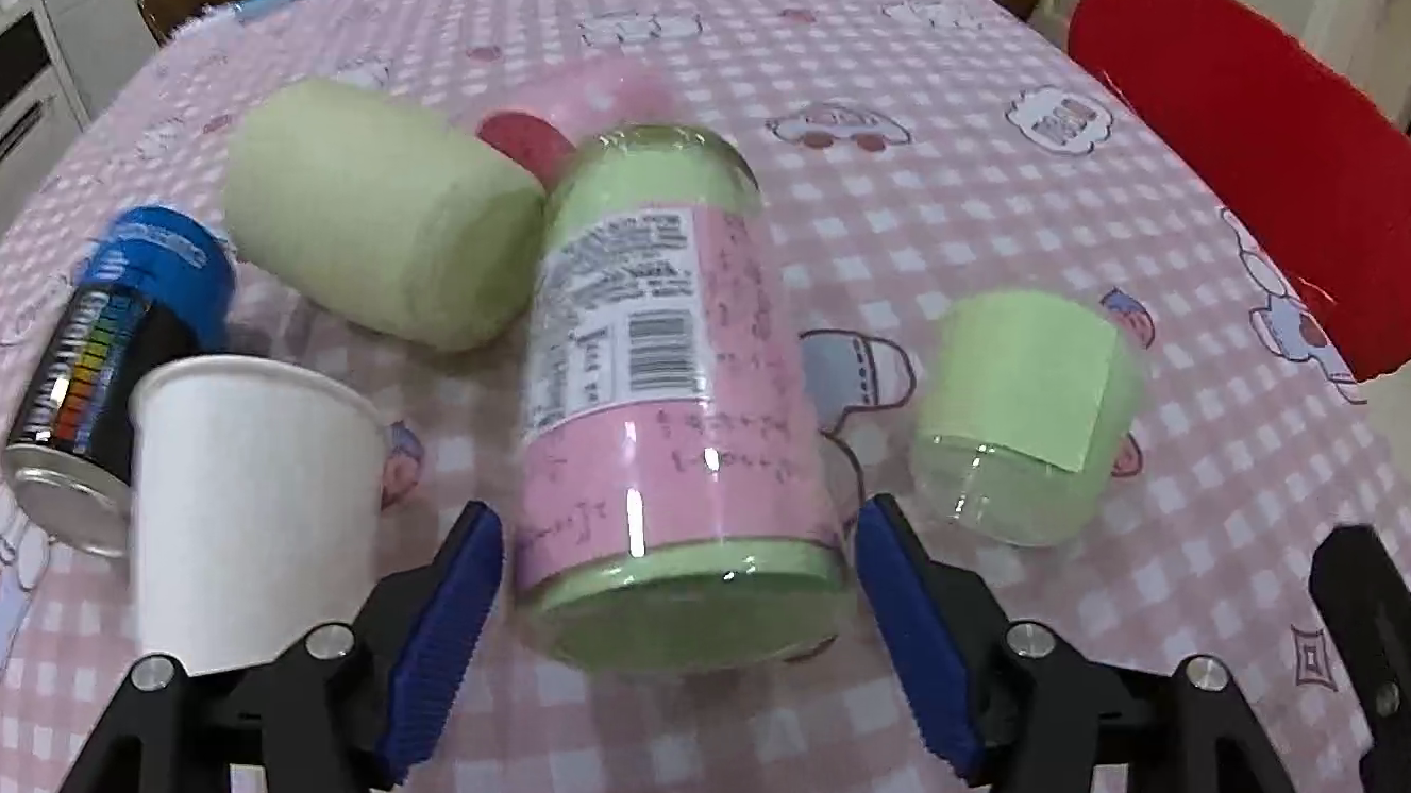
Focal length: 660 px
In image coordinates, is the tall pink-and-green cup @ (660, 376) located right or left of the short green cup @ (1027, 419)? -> Left.
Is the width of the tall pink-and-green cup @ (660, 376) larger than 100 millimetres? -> No.
